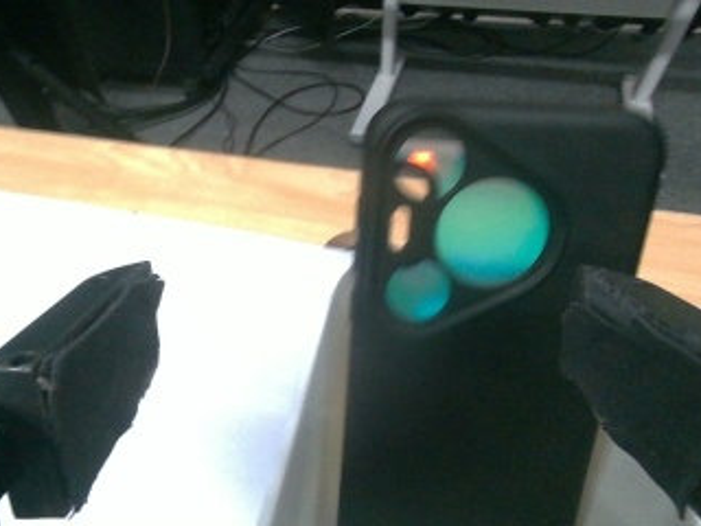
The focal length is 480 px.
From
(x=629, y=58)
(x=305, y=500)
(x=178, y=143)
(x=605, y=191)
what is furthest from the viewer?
(x=629, y=58)

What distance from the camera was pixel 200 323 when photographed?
10.01 inches

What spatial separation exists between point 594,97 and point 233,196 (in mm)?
1523

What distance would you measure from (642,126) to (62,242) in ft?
1.018

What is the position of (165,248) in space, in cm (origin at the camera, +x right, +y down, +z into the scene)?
(-11.6, -0.9, 29.0)

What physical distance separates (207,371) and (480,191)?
6.57 inches

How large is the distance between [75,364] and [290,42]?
6.389ft

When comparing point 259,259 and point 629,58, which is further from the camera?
point 629,58

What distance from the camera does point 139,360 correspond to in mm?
80

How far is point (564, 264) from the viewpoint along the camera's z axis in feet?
0.447

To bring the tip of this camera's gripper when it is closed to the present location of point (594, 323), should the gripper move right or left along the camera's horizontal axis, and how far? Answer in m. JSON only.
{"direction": "right", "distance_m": 0.043}

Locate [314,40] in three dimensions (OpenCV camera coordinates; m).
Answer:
(-0.142, -0.853, 1.811)

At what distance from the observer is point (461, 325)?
14.1 cm

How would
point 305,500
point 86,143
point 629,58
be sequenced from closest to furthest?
point 305,500 → point 86,143 → point 629,58

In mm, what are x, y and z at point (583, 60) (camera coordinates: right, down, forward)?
(783, -686, 1670)

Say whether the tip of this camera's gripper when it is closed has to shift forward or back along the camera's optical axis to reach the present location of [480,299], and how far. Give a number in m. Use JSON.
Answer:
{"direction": "forward", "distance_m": 0.026}

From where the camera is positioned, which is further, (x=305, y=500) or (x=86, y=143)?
(x=86, y=143)

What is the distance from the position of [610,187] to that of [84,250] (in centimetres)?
28.5

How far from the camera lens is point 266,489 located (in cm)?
20.0

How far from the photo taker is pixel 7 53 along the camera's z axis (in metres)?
1.176

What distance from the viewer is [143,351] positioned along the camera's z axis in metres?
0.081

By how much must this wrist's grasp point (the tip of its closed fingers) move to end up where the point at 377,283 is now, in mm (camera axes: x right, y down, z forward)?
(8, 0, 25)

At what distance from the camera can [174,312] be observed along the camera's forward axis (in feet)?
0.848

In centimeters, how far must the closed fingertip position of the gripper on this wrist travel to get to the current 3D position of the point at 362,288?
2.6

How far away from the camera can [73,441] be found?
0.208ft

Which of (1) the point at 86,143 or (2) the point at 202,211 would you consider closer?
(2) the point at 202,211

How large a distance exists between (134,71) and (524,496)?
161.2cm
